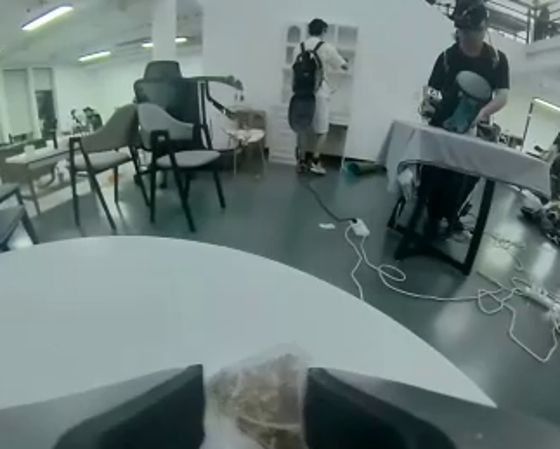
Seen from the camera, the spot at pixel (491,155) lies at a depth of 41.8in.
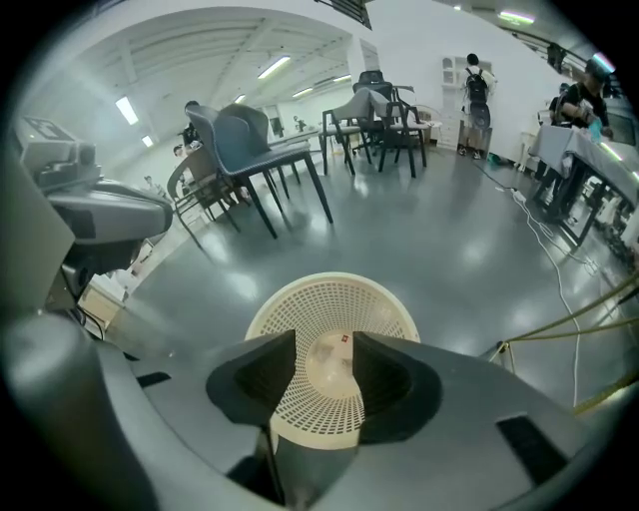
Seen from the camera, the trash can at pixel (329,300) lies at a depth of 13.1in.
